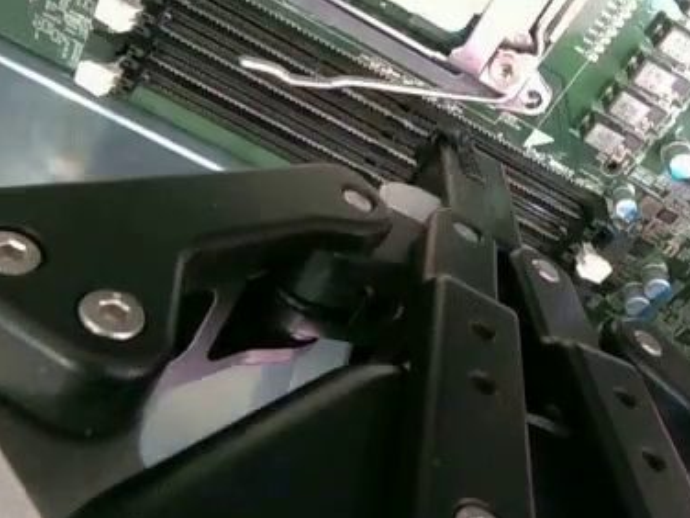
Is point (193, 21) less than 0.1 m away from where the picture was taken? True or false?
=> False
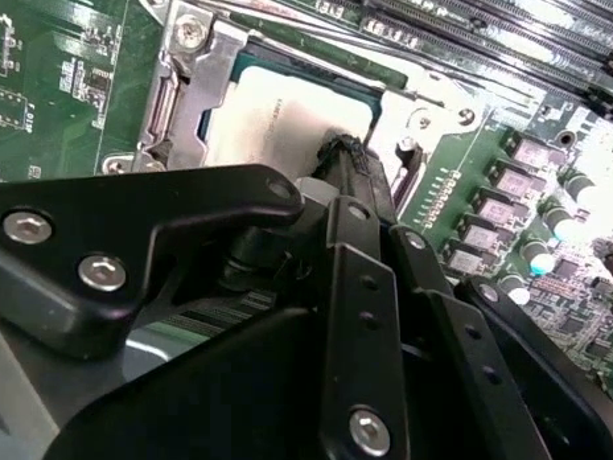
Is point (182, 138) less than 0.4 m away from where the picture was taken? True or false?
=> True
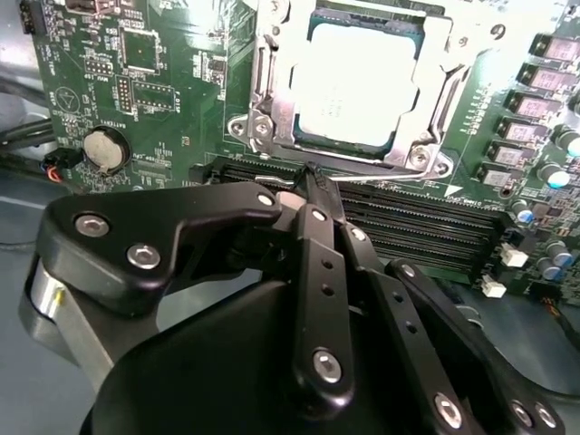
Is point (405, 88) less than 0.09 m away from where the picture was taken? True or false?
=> False
